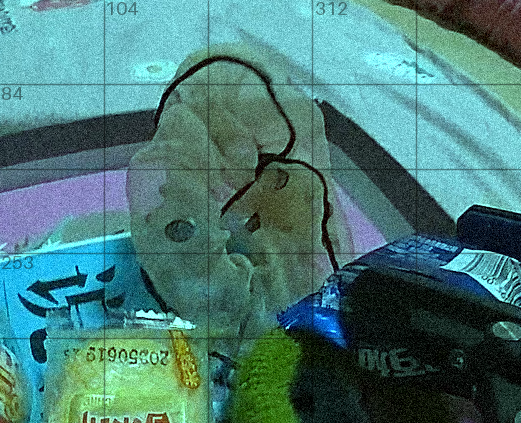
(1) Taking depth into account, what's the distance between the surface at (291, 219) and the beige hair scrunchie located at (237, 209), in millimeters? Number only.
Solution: 19
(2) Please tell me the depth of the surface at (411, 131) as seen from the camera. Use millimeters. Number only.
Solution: 327
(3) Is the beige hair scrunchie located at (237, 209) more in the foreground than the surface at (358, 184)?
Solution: Yes.
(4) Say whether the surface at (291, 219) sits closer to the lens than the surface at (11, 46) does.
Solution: Yes.
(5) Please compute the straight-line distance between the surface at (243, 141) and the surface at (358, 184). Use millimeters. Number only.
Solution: 102
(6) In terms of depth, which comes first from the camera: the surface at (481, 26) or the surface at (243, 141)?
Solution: surface at (243, 141)
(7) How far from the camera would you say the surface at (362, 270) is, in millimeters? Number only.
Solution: 126
